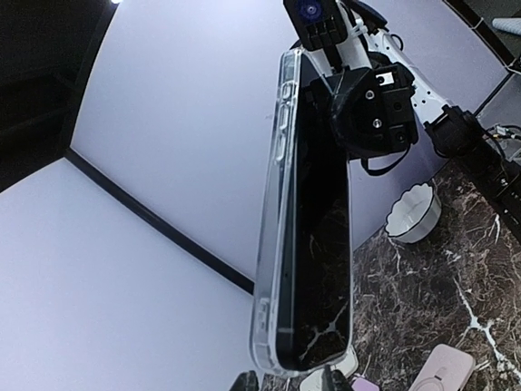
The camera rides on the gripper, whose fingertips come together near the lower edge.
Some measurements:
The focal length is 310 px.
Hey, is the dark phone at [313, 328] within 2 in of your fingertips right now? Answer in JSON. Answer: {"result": true}
